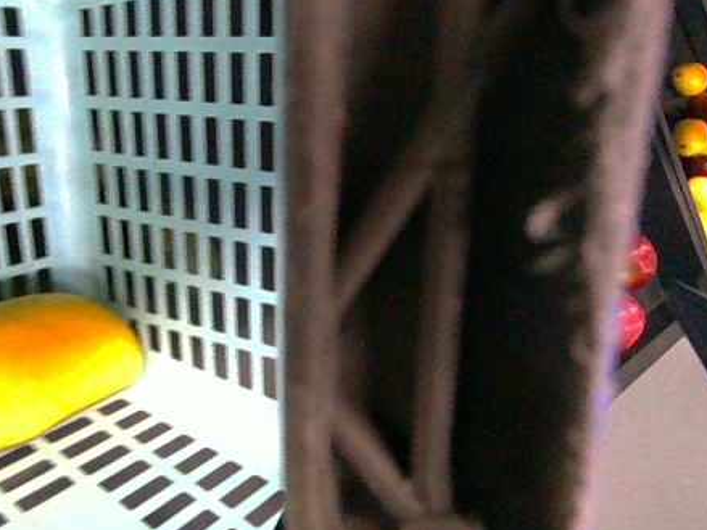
Which would the camera see as farther away: the surface at 140,310 or the mango seen at 0,369? Reply in plain English. Answer: It's the surface at 140,310.
Which would the camera see as farther away: the surface at 73,480 or the surface at 176,342? Reply in plain English. Answer: It's the surface at 176,342.
Which would the camera see as farther away: the surface at 203,521 or the surface at 124,248? Reply in plain English. Answer: It's the surface at 124,248.
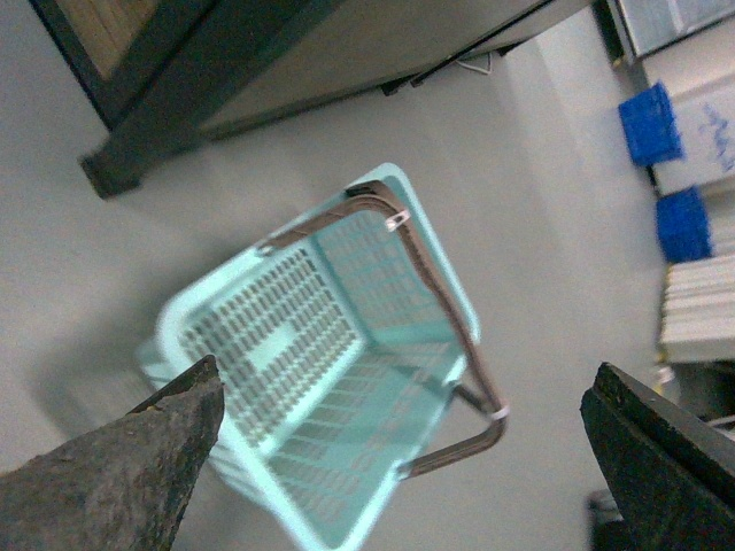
Which would the camera see as farther away: the surface at 245,365 or the teal basket seen at 356,258? Reply in plain English. Answer: It's the teal basket seen at 356,258.
Which would the camera see as farther away: the surface at 176,397 or the surface at 74,265? Reply in plain English. Answer: It's the surface at 74,265.
Which would the camera see as farther away: the surface at 129,177 or the surface at 620,374? Reply in plain English. Answer: It's the surface at 129,177.
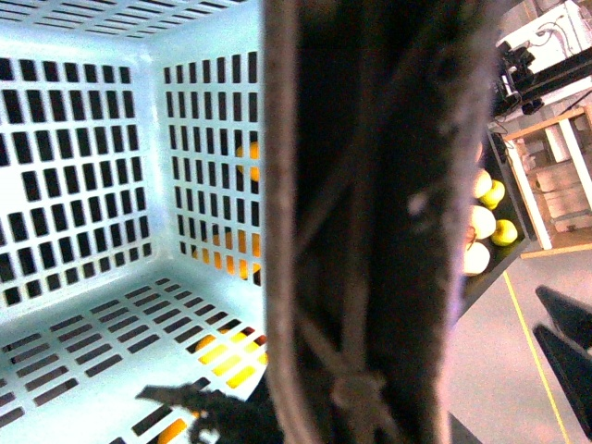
Which would the camera see as farther away: the surface at 78,37 or the surface at 126,227? Reply in plain English. Answer: It's the surface at 126,227.
Which would the camera see as farther away: the basket wall seen at 82,184 or the surface at 129,237? Reply in plain English. Answer: It's the surface at 129,237.
Which would the camera see as farther away: the surface at 147,293 or the surface at 214,123? Reply in plain English. Answer: It's the surface at 147,293.
